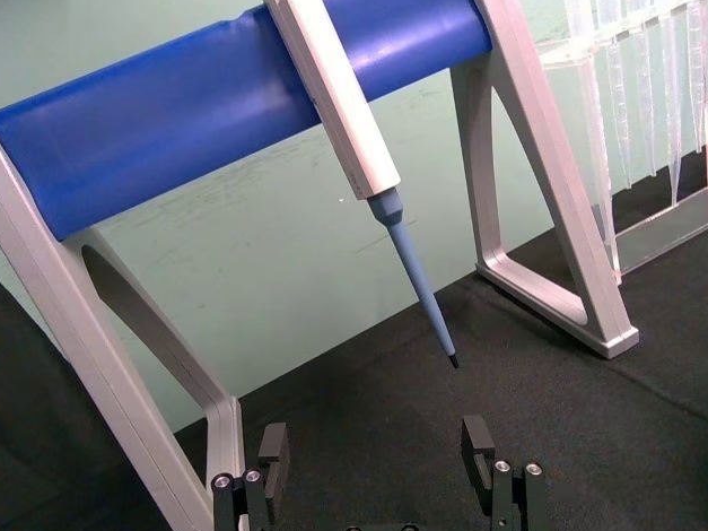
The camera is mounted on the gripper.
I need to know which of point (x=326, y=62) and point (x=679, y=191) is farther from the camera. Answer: point (x=679, y=191)
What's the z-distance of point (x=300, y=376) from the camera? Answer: 42 cm
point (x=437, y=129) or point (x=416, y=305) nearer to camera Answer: point (x=416, y=305)
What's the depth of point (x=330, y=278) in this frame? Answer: 75 cm
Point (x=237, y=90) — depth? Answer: 24 cm
